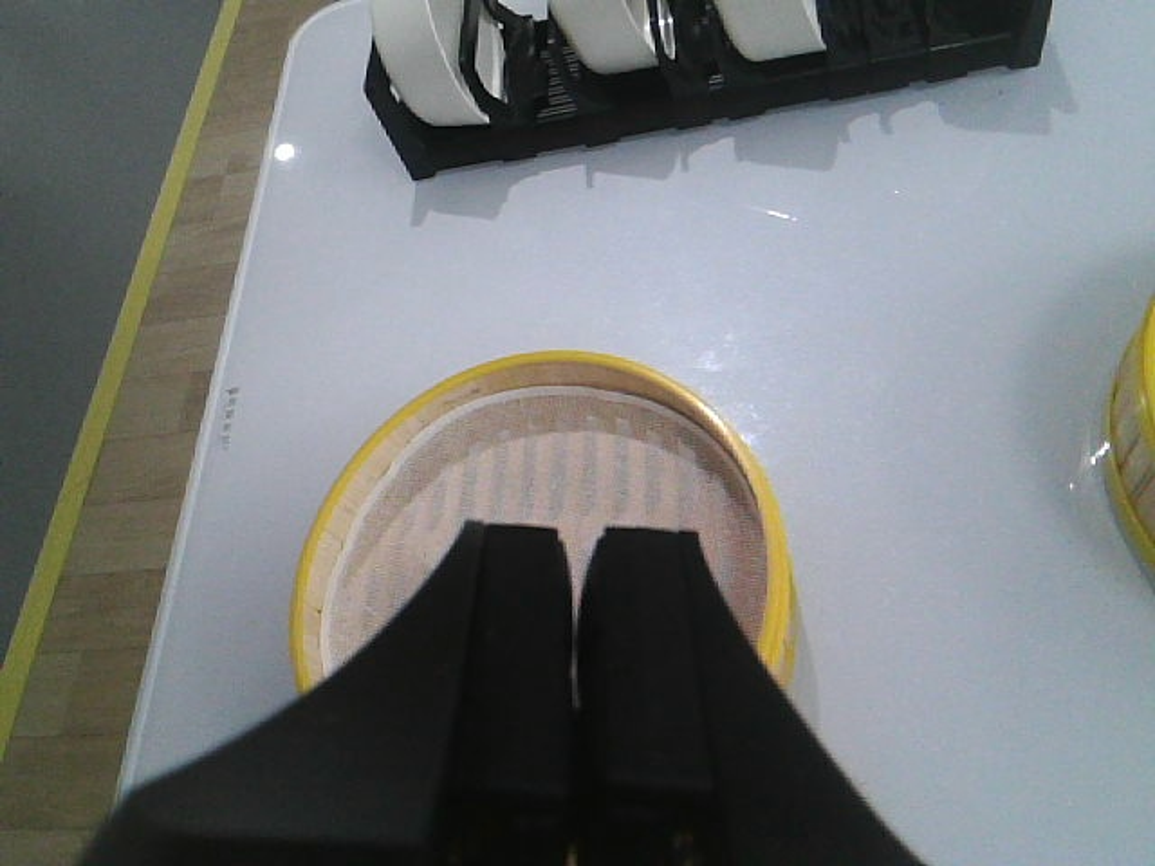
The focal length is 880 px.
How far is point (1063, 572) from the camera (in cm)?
38.7
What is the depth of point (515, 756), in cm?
7.3
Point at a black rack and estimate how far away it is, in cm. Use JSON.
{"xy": [885, 44], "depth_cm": 53.9}
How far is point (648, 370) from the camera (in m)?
0.420
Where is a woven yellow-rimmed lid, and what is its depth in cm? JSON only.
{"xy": [580, 442], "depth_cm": 45.2}
